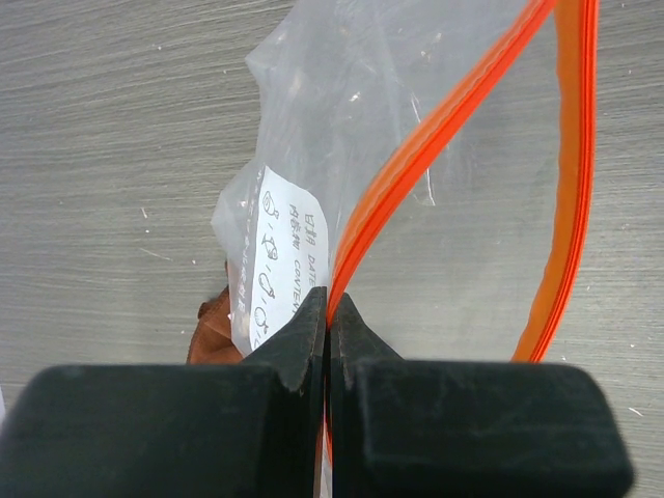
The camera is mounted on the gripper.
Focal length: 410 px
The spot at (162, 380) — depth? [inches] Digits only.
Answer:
1.3
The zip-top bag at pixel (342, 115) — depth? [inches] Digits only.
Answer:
12.5
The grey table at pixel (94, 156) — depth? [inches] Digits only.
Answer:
15.1
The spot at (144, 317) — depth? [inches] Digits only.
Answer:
15.9
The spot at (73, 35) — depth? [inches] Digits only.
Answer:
14.4
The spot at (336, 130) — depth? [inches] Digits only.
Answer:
12.6
